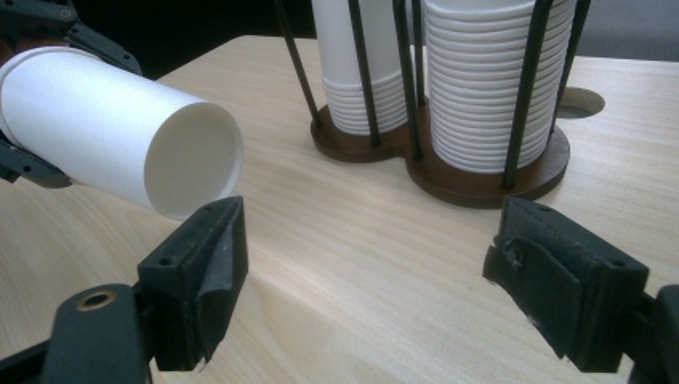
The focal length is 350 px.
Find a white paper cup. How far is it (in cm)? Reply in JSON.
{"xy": [144, 143], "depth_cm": 13.4}
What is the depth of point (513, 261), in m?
0.086
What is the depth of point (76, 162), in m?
0.150
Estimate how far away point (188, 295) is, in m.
0.065
